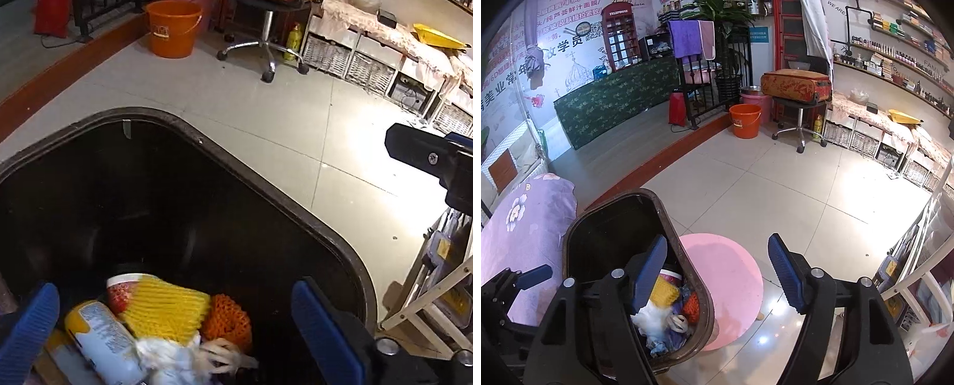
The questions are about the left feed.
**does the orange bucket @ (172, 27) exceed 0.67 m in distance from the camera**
Yes.

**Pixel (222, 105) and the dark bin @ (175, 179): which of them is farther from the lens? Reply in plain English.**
I'd go with pixel (222, 105).

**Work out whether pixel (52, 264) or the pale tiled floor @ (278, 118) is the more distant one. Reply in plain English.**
The pale tiled floor @ (278, 118) is further.

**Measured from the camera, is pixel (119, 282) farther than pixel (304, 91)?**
No.

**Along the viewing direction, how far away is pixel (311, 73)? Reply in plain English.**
1.71 m from the camera.

